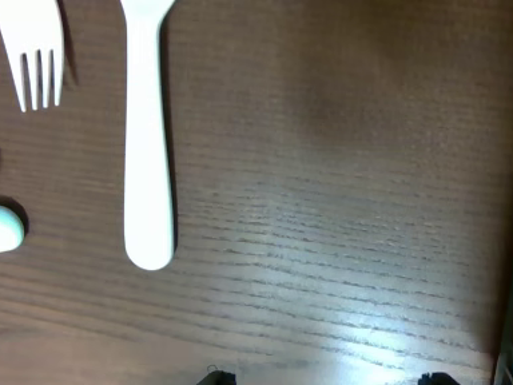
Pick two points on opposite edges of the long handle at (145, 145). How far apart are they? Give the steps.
True size ≈ 1.7 cm
Endpoints: (126, 145), (164, 145)
Size in pixels = 164 - 126 = 38 px
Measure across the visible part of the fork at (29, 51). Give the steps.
True size ≈ 2.3 cm
Endpoints: (9, 57), (63, 42)
Size in pixels = √((63 - 9)² + (57 - 42)²) = 56 px
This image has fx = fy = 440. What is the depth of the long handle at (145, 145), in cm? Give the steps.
Distance = focal length · true size / size in pixels = 440 · 1.7 / 38 = 19.7 cm
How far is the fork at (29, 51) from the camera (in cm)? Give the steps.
Distance = focal length · true size / size in pixels = 440 · 2.3 / 56 = 18.1 cm
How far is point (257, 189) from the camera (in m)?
0.192
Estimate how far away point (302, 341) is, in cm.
21.6
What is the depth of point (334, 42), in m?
0.171
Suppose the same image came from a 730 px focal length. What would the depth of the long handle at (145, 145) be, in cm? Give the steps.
Distance = focal length · true size / size in pixels = 730 · 1.7 / 38 = 32.7 cm
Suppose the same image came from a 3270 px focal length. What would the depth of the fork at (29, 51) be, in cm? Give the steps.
Distance = focal length · true size / size in pixels = 3270 · 2.3 / 56 = 134.3 cm
